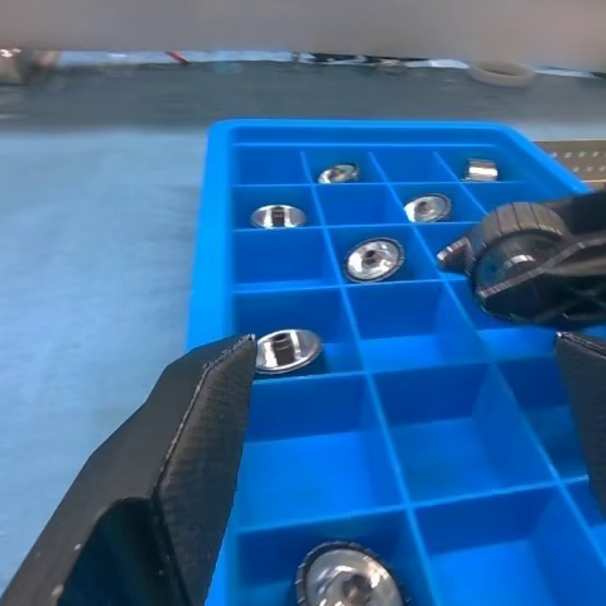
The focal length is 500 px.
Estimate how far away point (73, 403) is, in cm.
21.5
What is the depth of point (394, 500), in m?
0.158
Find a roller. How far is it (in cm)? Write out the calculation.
Position in the image: (342, 581)
Edges: (297, 573), (392, 573)
Apparent size = 392 − 297 = 95 px
Physical size ≈ 2.7 cm
Distance from the camera = focal length × physical size ÷ apparent size = 500 × 2.7 ÷ 95 = 14.2 cm
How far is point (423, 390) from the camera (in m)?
0.201
